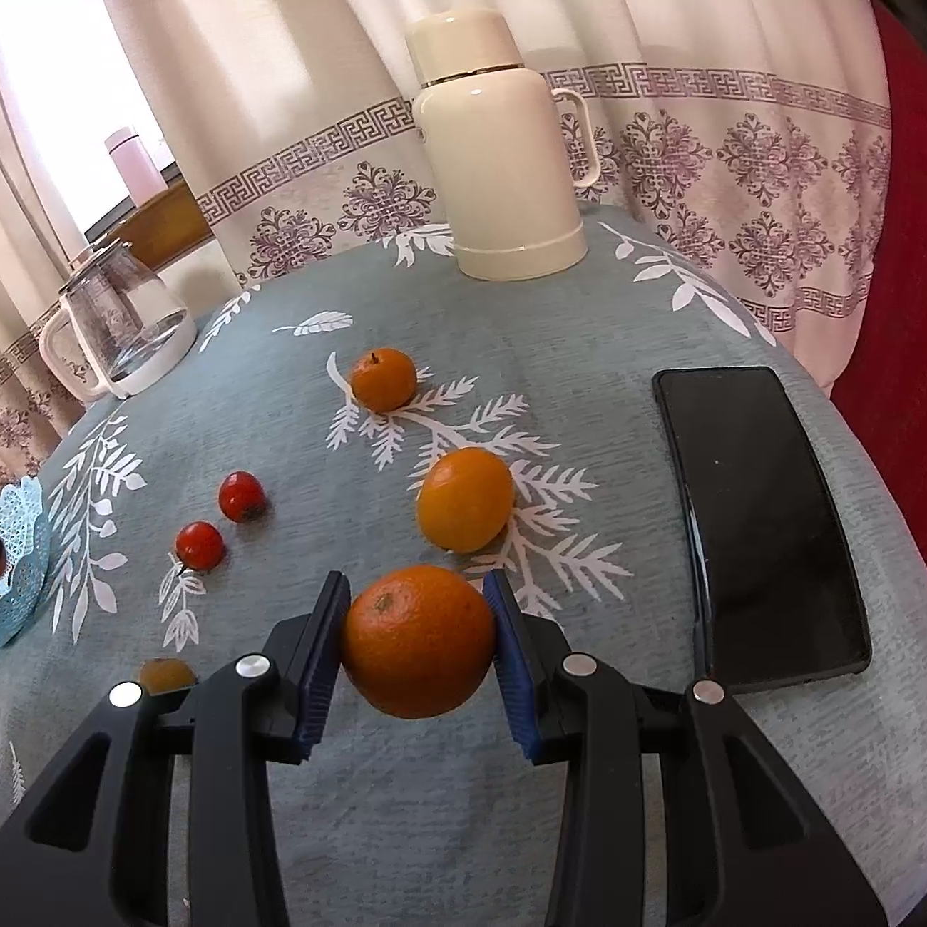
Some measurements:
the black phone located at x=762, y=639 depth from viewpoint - 0.106 metres.
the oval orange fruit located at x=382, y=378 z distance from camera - 0.250 metres.
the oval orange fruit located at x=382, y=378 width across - 0.040 metres.
